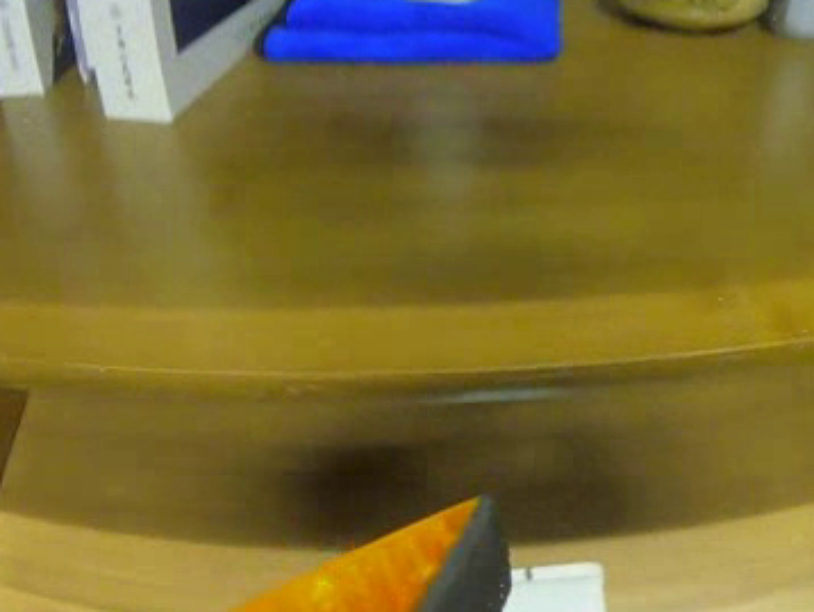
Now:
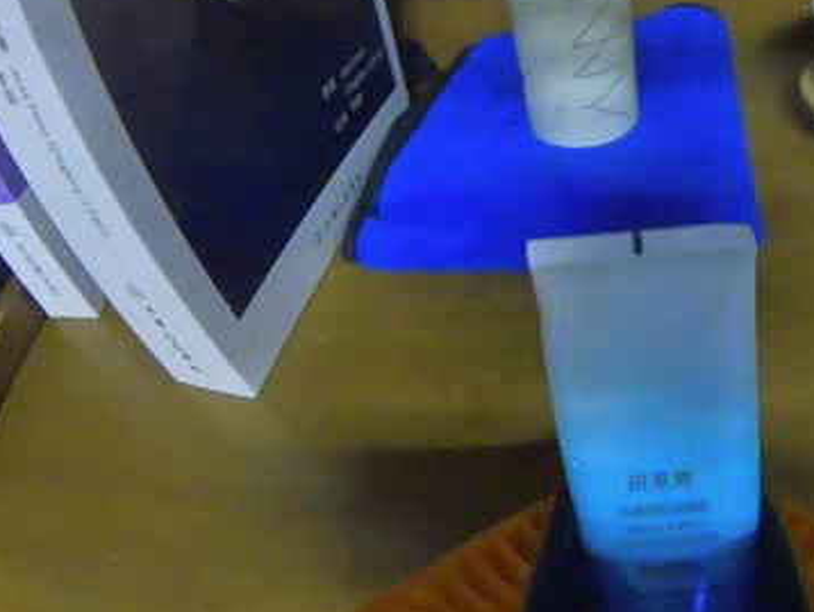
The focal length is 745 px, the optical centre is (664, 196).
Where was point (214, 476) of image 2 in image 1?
[128, 165]
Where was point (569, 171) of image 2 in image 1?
[429, 8]
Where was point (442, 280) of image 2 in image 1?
[324, 70]
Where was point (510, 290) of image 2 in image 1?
[375, 77]
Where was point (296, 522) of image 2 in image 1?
[188, 183]
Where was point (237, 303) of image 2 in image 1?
[180, 48]
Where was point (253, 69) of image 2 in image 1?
out of view
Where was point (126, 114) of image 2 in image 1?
out of view
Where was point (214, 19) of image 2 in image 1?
out of view
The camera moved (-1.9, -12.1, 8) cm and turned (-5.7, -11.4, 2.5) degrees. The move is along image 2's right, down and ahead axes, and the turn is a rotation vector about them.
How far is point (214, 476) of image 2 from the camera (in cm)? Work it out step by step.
In image 1: (128, 165)
Lens distortion: too large to triangulate
Estimated depth ≈ 17.2 cm
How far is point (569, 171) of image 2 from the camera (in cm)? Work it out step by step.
In image 1: (429, 8)
Lens distortion: too large to triangulate
Estimated depth ≈ 25.3 cm
